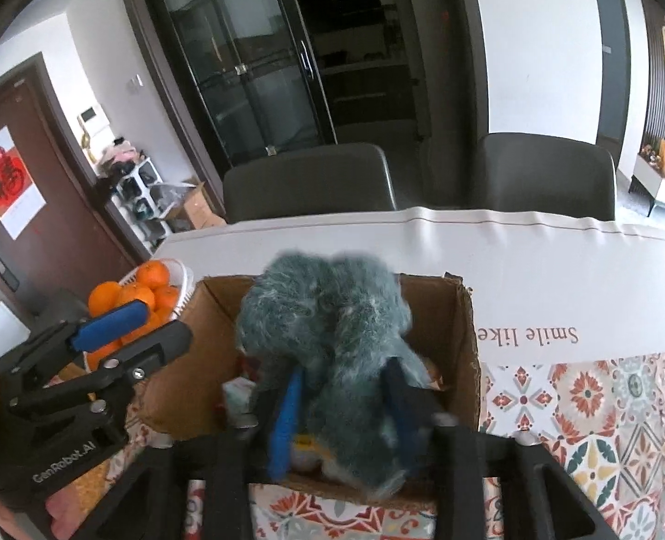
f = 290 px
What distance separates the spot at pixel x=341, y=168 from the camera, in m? About 0.509 m
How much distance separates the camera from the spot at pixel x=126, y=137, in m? About 1.361 m
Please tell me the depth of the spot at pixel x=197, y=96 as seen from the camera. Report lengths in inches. About 48.8 in
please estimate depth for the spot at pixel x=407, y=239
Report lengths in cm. About 44.9 cm
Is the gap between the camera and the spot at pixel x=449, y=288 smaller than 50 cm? Yes
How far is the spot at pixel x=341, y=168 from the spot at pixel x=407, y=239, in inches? About 7.3 in
